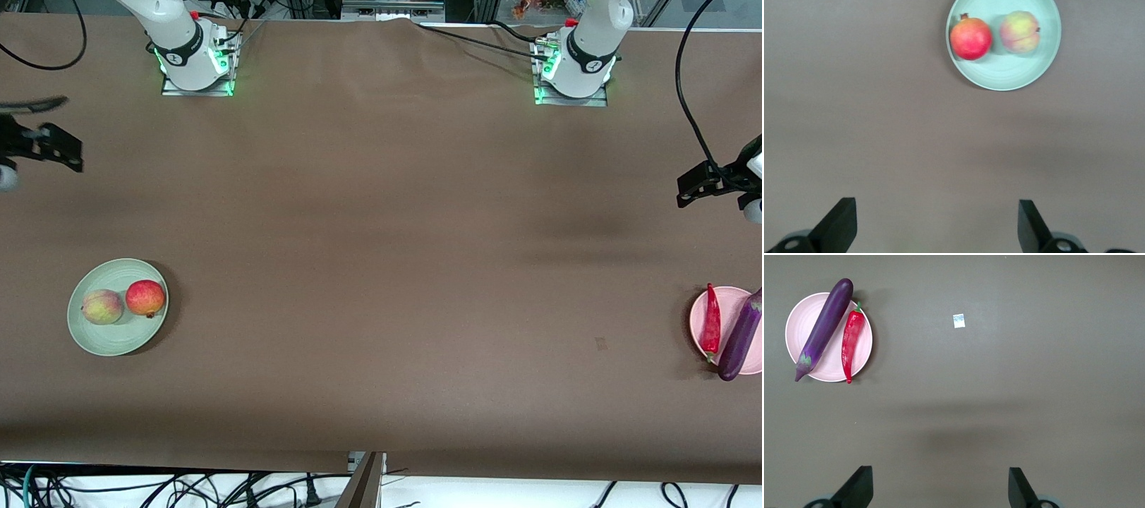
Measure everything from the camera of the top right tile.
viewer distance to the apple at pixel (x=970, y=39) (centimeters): 49.9
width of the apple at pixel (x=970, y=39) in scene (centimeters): 7.8
